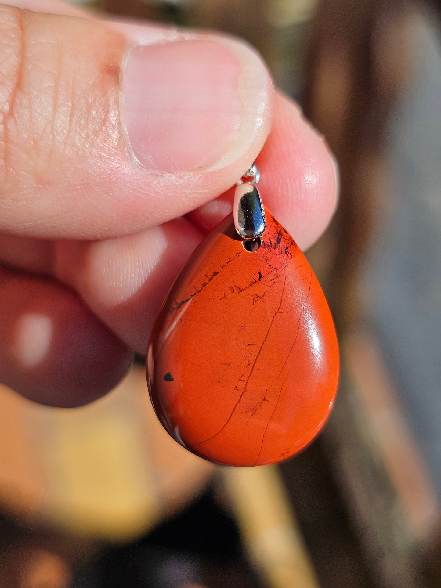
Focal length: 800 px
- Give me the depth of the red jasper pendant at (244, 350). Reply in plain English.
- Looks like 3 in.
